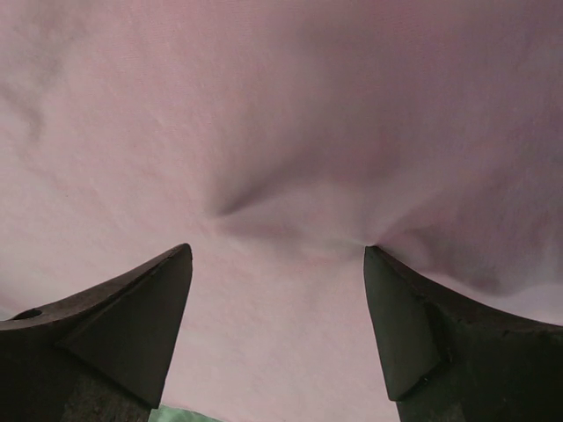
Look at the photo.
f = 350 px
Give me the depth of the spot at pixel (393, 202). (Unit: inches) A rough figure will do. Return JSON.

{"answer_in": 5}

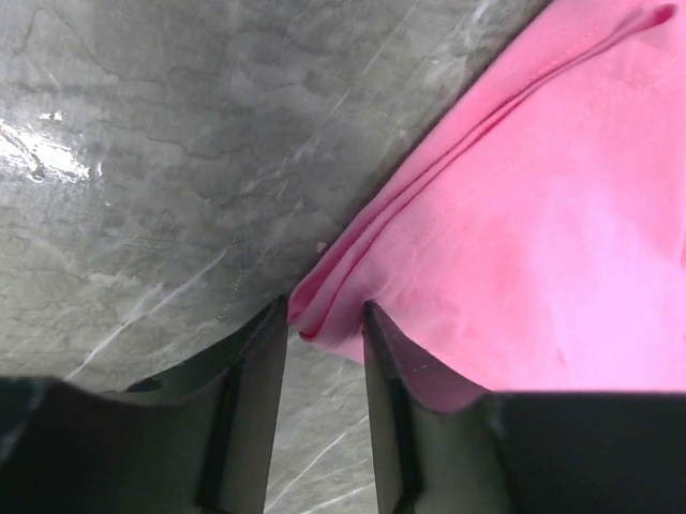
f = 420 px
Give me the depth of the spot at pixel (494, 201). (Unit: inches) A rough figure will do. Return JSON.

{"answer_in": 6}

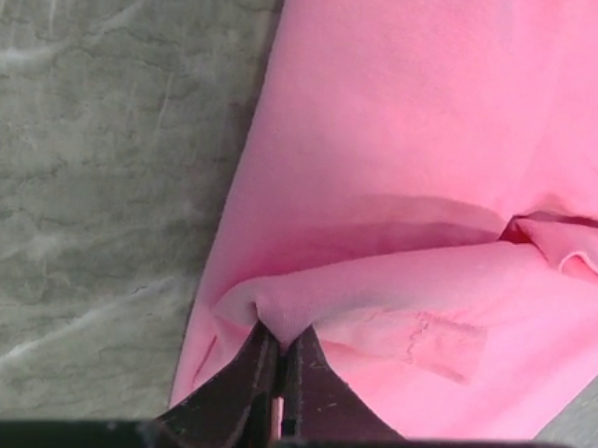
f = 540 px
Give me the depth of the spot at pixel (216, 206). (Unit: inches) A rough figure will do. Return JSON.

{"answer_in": 6}

